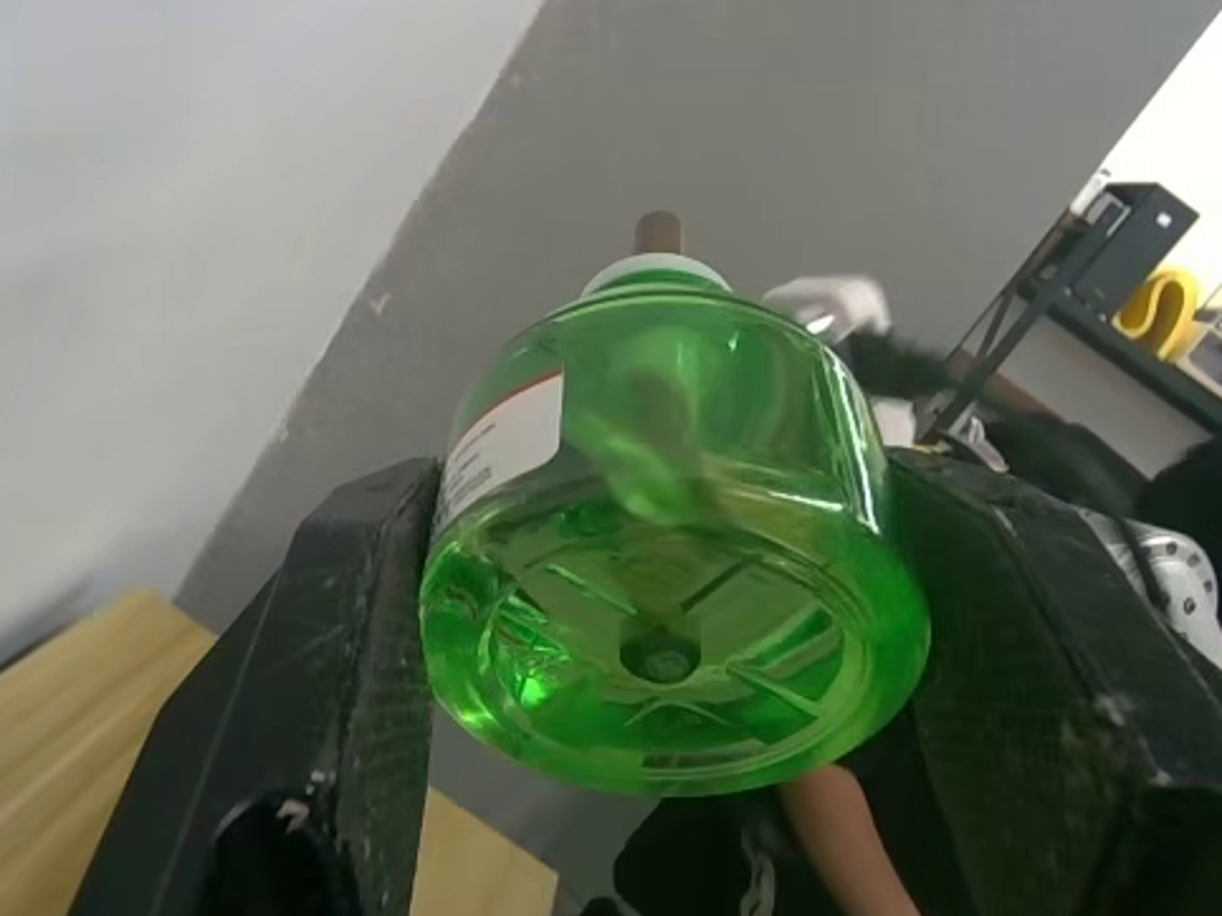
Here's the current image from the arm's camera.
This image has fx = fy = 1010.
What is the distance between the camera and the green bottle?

84 mm.

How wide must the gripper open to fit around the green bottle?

49 mm.

